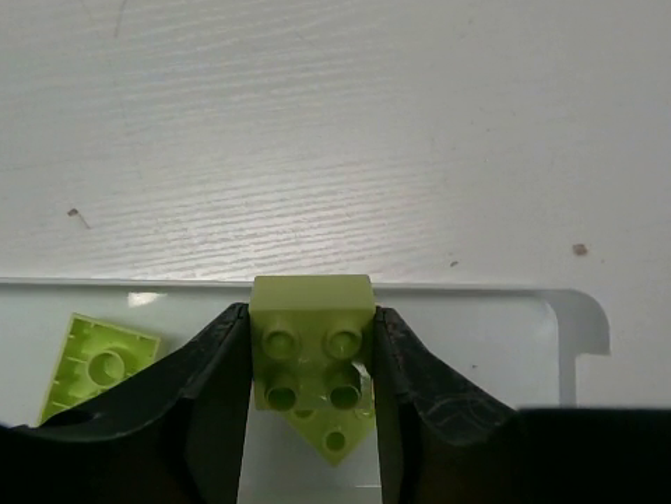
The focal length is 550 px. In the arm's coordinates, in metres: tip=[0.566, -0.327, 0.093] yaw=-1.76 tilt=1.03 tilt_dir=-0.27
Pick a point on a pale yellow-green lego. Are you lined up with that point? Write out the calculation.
Pale yellow-green lego: pixel (312, 345)
Where the gripper would land if lowered vertically: (313, 319)
Error right in the picture ≈ -0.002 m
Error up in the picture ≈ -0.007 m
Picture right, in the arm's axes = (cos(yaw), sin(yaw)) = (cos(-1.76), sin(-1.76)) = (-0.188, -0.982)
Picture up, in the arm's axes = (-sin(yaw), cos(yaw)) = (0.982, -0.188)
Move = error right × picture right + error up × picture up = -0.002 × (-0.188, -0.982) + (-0.007) × (0.982, -0.188) = (-0.006, 0.003) m
New position = tip + move = (0.566, -0.327) + (-0.006, 0.003) = (0.560, -0.324) m
Distance to move = √((-0.006)² + 0.003²) = 0.007 m
Lined up (within 0.02 m)? 0.007 < 0.02, so yes
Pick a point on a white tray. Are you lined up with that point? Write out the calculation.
White tray: pixel (512, 336)
Where the gripper would land if lowered vertically: (313, 319)
Error right in the picture ≈ 0.087 m
Error up in the picture ≈ -0.006 m
Picture right, in the arm's axes = (cos(yaw), sin(yaw)) = (cos(-1.76), sin(-1.76)) = (-0.188, -0.982)
Picture up, in the arm's axes = (-sin(yaw), cos(yaw)) = (0.982, -0.188)
Move = error right × picture right + error up × picture up = 0.087 × (-0.188, -0.982) + (-0.006) × (0.982, -0.188) = (-0.022, -0.084) m
New position = tip + move = (0.566, -0.327) + (-0.022, -0.084) = (0.544, -0.411) m
Distance to move = √((-0.022)² + (-0.084)²) = 0.087 m
Lined up (within 0.02 m)? 0.087 ≥ 0.02, so no
